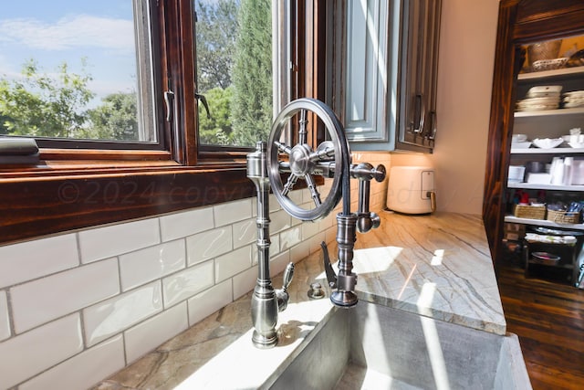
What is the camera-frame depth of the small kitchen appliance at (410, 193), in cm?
185.3
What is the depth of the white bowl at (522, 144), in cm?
239.1
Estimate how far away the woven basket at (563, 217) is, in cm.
223.8
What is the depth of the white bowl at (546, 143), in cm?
227.5
